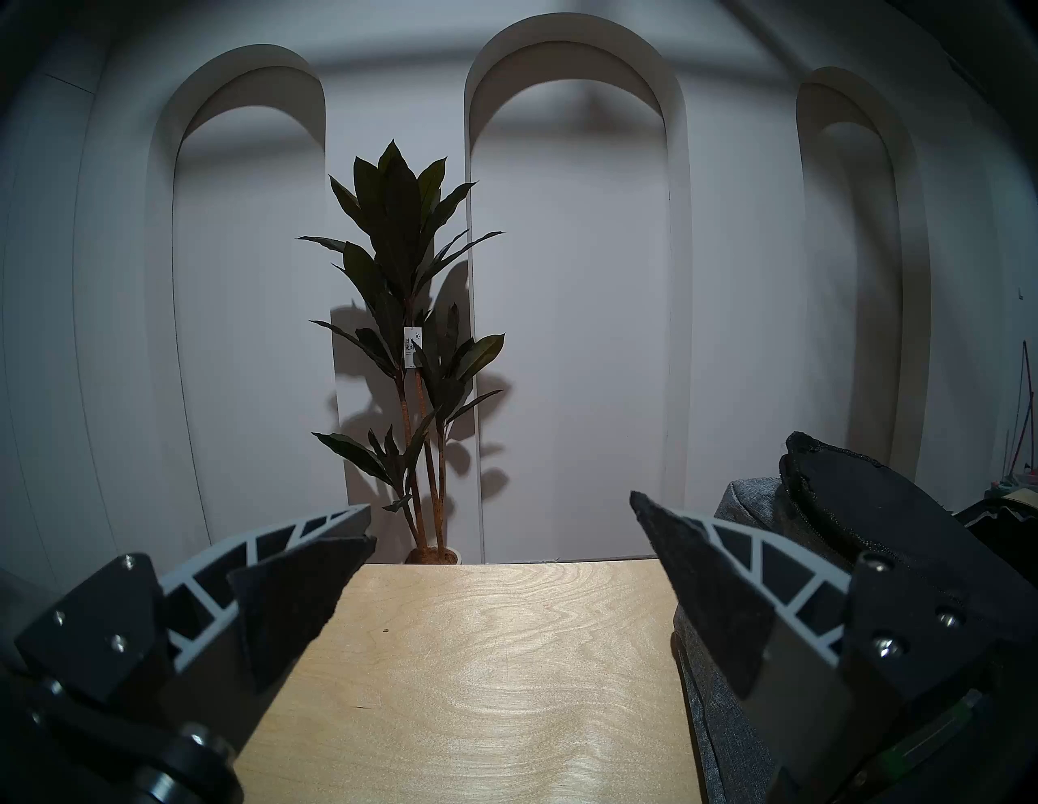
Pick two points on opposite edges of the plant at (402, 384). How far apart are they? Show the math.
True size ≈ 108.8 cm
Edge pixels: (399, 152), (405, 517)
Size in the image = sqrt((405 - 399)^2 + (517 - 152)^2) = 365 px
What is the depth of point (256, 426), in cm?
158.9
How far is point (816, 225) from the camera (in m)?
1.541
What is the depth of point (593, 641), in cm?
32.7
